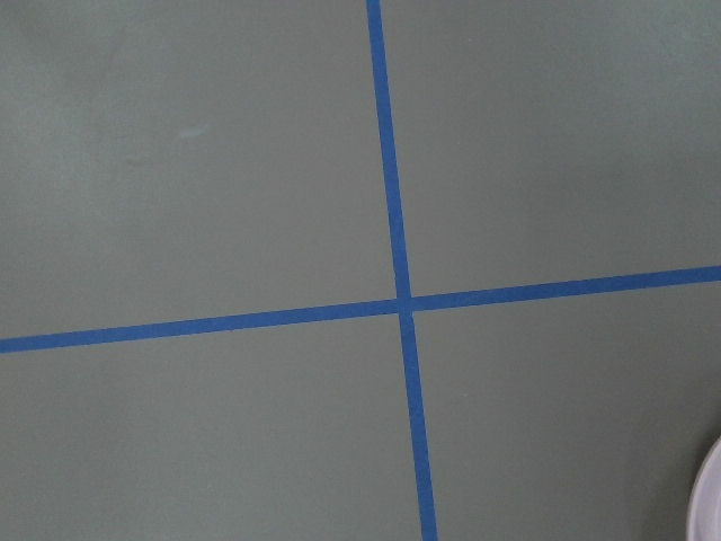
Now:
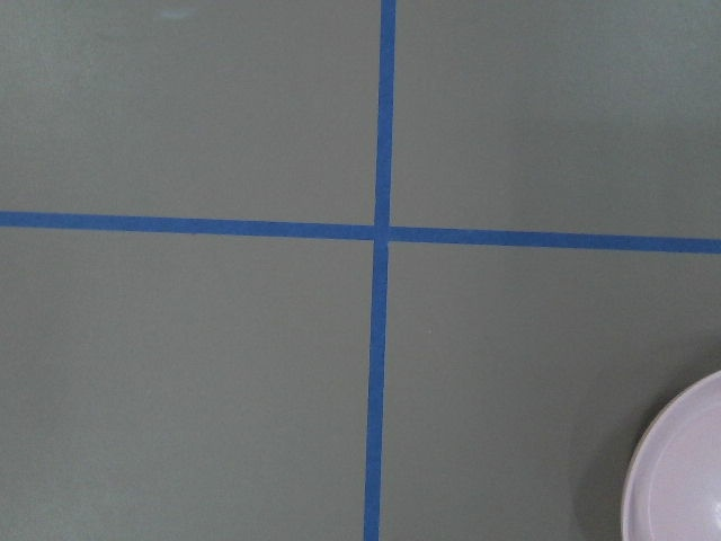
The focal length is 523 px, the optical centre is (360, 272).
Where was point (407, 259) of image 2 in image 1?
[432, 327]
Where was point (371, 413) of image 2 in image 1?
[419, 481]
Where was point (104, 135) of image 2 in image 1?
[142, 251]
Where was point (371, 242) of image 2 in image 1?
[396, 315]
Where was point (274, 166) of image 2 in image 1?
[296, 256]
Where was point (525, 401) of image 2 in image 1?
[571, 452]
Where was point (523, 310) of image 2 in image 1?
[554, 361]
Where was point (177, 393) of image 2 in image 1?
[234, 482]
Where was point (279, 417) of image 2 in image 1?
[332, 495]
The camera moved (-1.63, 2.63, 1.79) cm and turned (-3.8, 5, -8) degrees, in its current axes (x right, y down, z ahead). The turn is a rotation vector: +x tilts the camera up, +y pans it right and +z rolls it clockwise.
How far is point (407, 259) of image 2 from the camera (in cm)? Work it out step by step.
In image 1: (432, 327)
Lens distortion: small
Without the rotation = (432, 327) rotated by (3.8, -5, 8) degrees = (380, 298)
Parallax in y = 298 − 259 = 39 px
Pixels from centre = 298 − 272 = 26 px
Depth = (focal length × move down − pixels from centre × move ahead) ÷ parallax = (523 × 2.63 − 26 × 1.79) ÷ 39 = (1375.49 − 46.54) ÷ 39 = 1328.95 ÷ 39 = 34.1 cm
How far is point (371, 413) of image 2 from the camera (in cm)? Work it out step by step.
In image 1: (419, 481)
Lens distortion: small
Without the rotation = (419, 481) rotated by (3.8, -5, 8) degrees = (346, 444)
Parallax in y = 444 − 413 = 31 px
Pixels from centre = 444 − 272 = 172 px
Depth = (focal length × move down − pixels from centre × move ahead) ÷ parallax = (523 × 2.63 − 172 × 1.79) ÷ 31 = (1375.49 − 307.88) ÷ 31 = 1067.61 ÷ 31 = 34.4 cm
